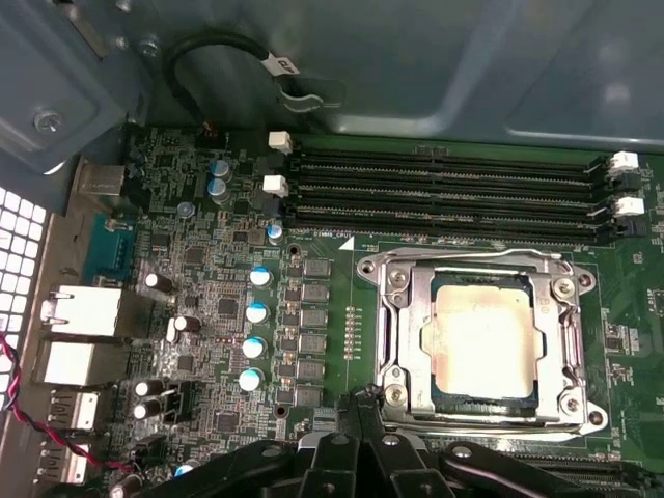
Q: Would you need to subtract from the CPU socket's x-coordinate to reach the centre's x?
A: yes
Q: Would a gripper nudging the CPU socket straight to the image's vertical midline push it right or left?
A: left
